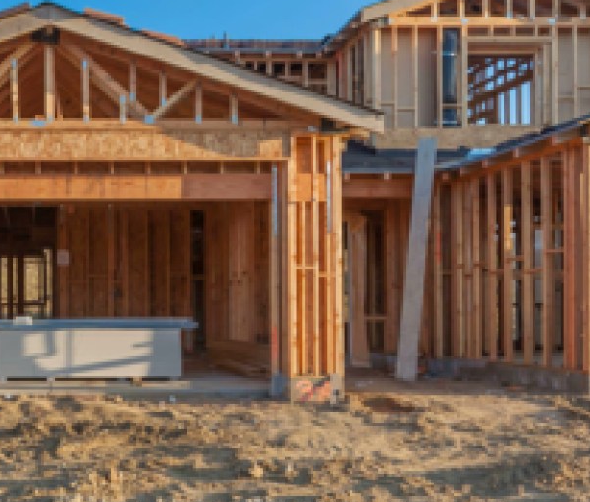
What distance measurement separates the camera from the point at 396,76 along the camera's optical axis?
16048 mm

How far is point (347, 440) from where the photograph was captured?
313 inches

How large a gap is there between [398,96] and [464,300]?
5448 mm

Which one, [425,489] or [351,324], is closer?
[425,489]

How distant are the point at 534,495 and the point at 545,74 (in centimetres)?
1282

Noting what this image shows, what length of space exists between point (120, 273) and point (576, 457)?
11.5 metres

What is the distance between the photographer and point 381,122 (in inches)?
390

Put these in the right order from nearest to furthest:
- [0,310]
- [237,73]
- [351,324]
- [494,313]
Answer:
[237,73], [494,313], [351,324], [0,310]

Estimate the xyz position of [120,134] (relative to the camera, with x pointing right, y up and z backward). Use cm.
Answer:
(-252, 168, -967)

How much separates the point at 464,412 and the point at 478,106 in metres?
14.1

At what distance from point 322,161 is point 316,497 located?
5570 mm

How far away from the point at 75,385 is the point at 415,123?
9.86 metres

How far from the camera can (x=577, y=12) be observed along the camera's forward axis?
1684 cm

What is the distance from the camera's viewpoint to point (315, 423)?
28.4 ft

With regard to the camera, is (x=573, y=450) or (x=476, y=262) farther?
(x=476, y=262)

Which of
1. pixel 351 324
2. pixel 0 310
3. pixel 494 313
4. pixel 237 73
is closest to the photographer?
pixel 237 73

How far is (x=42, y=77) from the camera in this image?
1218 centimetres

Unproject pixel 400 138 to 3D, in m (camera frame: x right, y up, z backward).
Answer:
(2.44, 2.62, -15.98)

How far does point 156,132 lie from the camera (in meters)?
9.72

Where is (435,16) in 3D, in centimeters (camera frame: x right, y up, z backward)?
(327, 549, -1604)

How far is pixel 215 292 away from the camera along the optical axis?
15.6 metres

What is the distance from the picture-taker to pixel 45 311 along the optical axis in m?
21.6

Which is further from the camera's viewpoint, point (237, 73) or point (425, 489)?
point (237, 73)
